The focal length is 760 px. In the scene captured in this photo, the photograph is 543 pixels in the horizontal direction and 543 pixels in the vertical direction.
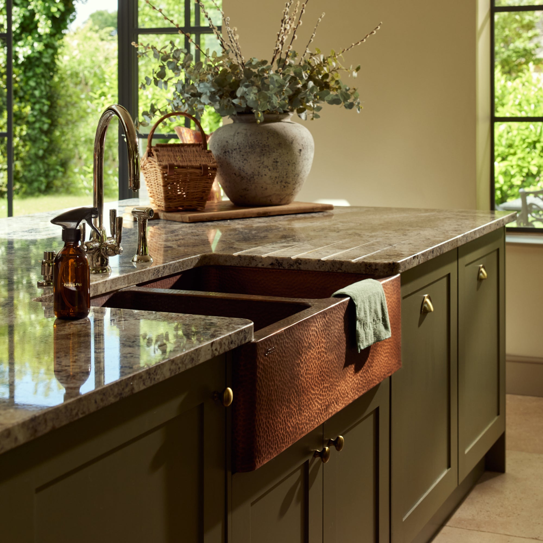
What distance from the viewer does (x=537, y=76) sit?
3.80m

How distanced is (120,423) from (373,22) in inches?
126

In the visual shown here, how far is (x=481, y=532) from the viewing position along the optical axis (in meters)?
2.37

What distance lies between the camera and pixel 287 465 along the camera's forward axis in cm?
137

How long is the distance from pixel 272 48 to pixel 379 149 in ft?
2.56

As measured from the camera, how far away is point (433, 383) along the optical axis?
6.84 feet

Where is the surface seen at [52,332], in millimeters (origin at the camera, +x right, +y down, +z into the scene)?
(-317, 88, 1097)

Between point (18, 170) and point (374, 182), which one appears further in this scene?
point (18, 170)

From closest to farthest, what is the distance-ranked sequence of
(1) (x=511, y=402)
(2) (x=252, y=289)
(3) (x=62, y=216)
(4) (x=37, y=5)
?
(3) (x=62, y=216) → (2) (x=252, y=289) → (1) (x=511, y=402) → (4) (x=37, y=5)

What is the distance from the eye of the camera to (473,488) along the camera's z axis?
2725 millimetres

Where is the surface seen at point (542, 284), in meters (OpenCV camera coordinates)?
(1.30, 0.06, 3.62)

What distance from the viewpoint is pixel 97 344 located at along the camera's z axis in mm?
1035

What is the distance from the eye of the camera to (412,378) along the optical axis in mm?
1937

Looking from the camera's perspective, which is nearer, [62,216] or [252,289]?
[62,216]

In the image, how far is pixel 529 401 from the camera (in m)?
3.61

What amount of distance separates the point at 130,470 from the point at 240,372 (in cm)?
26

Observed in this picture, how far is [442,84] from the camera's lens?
363 cm

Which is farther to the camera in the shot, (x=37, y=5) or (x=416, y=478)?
(x=37, y=5)

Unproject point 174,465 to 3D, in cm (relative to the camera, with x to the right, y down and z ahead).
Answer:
(-14, 27, 106)

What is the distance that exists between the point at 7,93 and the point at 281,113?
2.36 metres

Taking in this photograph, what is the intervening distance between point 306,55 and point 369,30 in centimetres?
111

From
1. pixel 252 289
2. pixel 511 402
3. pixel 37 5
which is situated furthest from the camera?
pixel 37 5

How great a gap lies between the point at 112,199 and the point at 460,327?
9.36 m
